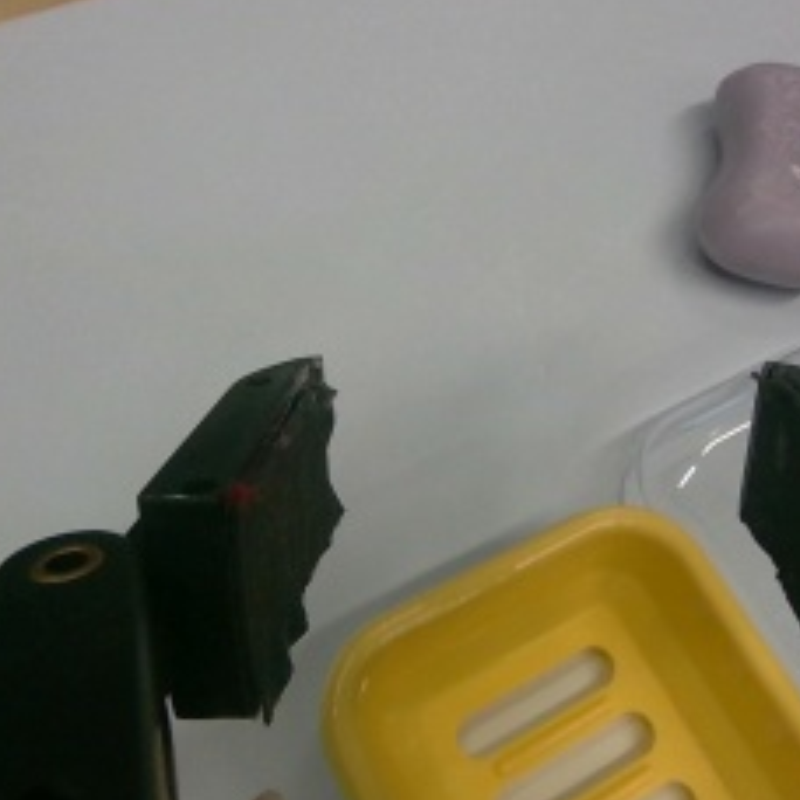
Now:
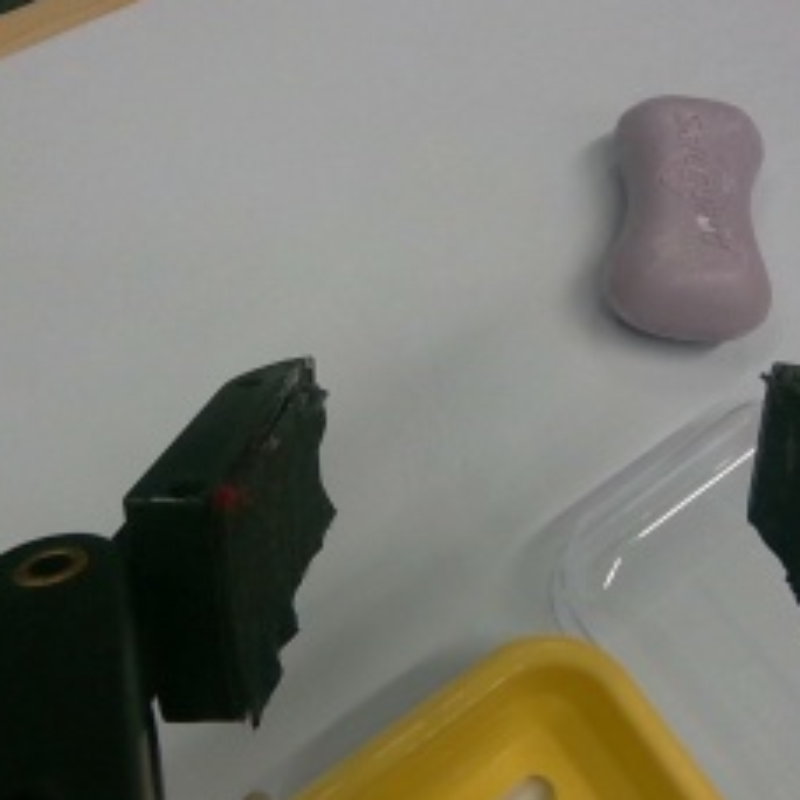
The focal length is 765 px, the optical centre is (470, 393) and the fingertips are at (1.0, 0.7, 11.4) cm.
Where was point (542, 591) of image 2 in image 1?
[613, 484]
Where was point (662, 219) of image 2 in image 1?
[758, 165]
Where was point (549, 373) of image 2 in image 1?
[634, 302]
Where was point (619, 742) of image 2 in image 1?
[681, 613]
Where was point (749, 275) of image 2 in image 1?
out of view
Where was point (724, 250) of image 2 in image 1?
out of view
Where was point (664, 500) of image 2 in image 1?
[726, 423]
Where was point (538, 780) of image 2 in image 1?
[596, 652]
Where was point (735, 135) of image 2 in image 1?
out of view
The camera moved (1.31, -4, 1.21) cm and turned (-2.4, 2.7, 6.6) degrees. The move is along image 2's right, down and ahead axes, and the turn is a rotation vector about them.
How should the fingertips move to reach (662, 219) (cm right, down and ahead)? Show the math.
Same point in image 1: (758, 165)
Lens distortion: small
Without the rotation = (758, 165) rotated by (2.4, -2.7, -6.6) degrees = (692, 104)
Parallax in y = 104 − 219 = -115 px
Pixels from centre = 104 − 393 = -289 px
Depth = (focal length × move down − pixels from centre × move ahead) / parallax = (765 × (-4) − (-289) × 1.21) / (-115) = (-3060 − (-349.69)) / (-115) = -2710.31 / (-115) = 23.6 cm
Right of the camera = (x − centre x) × depth / focal length = (662 − 470) × 23.6 / 765 = 5.9 cm
Down from the camera = (y − centre y) × depth / focal length = (219 − 393) × 23.6 / 765 = -5.4 cm
From the fingertips = (right, down, depth) − fingertips = (5.9, -5.4, 23.6) − (1.0, 0.7, 11.4) = (4.9, -6.1, 12.2) cm
Between the fingers? no
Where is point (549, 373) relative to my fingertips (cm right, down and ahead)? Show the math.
Same point in image 1: (634, 302)
Lens distortion: small
Without the rotation = (634, 302) rotated by (2.4, -2.7, -6.6) degrees = (584, 254)
Parallax in y = 254 − 373 = -119 px
Pixels from centre = 254 − 393 = -139 px
Depth = (focal length × move down − pixels from centre × move ahead) / parallax = (765 × (-4) − (-139) × 1.21) / (-119) = (-3060 − (-168.19)) / (-119) = -2891.81 / (-119) = 24.3 cm
Right of the camera = (x − centre x) × depth / focal length = (549 − 470) × 24.3 / 765 = 2.5 cm
Down from the camera = (y − centre y) × depth / focal length = (373 − 393) × 24.3 / 765 = -0.6 cm
From the fingertips = (right, down, depth) − fingertips = (2.5, -0.6, 24.3) − (1.0, 0.7, 11.4) = (1.5, -1.3, 12.9) cm
Between the fingers? no
